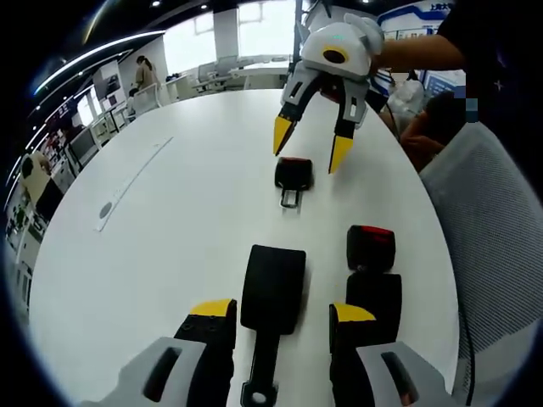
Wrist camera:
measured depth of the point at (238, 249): 0.196 meters
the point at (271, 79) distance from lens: 1.367 meters
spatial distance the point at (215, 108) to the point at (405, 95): 1.715 meters
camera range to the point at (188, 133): 0.377 meters
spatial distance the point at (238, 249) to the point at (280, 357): 0.124 meters
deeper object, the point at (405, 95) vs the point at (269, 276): the point at (405, 95)
